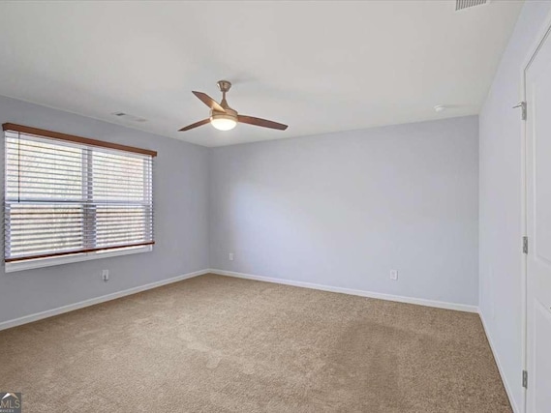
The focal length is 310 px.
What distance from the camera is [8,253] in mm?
3184

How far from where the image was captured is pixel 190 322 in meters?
3.42

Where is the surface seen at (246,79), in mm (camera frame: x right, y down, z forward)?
(-263, -1142, 2770)

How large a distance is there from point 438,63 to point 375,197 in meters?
2.17

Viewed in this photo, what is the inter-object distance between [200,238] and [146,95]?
311 cm

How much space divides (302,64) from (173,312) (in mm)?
3090

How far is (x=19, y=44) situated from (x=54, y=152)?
1.68 meters

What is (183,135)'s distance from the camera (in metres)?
4.97

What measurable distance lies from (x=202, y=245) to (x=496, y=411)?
15.6 ft

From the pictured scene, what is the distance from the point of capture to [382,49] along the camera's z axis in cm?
226

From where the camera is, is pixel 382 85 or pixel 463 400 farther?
pixel 382 85

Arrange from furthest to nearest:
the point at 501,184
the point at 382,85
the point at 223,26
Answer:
the point at 382,85, the point at 501,184, the point at 223,26

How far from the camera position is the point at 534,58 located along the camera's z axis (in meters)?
1.56

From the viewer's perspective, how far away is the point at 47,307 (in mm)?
3531

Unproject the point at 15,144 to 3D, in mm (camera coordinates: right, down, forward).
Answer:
(-2802, -669, 3270)

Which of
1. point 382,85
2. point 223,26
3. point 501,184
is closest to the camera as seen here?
point 223,26

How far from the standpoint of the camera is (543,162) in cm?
144

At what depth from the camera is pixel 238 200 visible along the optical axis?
558 centimetres

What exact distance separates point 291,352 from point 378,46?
256 centimetres

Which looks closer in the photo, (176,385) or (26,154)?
(176,385)

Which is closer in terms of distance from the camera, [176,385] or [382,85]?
[176,385]

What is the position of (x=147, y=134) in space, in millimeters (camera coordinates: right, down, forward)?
(-1973, -1105, 4713)

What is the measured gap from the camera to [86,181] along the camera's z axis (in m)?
3.92
